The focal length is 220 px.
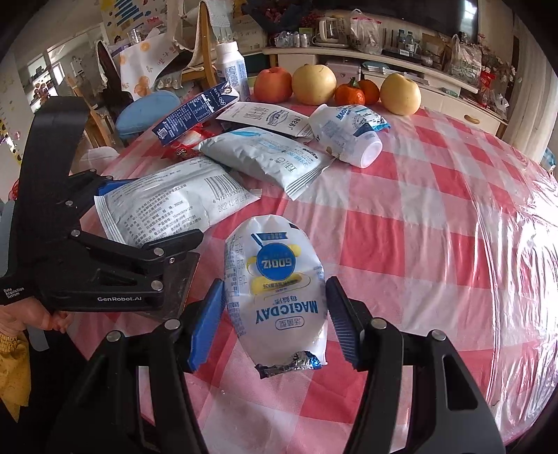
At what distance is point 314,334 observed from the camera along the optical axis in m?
0.10

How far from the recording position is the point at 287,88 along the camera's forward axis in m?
0.33

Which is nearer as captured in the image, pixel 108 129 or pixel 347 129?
pixel 347 129

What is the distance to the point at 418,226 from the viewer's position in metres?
0.17

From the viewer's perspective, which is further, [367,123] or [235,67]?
[235,67]

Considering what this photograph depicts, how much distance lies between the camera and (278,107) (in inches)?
10.54

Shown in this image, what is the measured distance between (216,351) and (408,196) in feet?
0.74

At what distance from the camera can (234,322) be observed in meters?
0.10

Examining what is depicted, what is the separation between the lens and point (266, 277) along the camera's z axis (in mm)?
116

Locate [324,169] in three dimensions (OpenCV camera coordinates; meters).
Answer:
(0.052, -0.063, 0.220)

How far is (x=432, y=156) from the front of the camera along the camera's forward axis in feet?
0.75

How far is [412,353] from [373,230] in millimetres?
126

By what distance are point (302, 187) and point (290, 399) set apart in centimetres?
18.0

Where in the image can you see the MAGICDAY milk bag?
(275, 297)

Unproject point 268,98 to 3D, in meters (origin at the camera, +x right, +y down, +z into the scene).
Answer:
(-0.013, -0.237, 0.341)

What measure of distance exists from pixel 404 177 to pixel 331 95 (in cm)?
21.0

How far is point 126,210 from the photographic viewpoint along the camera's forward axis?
0.14 m
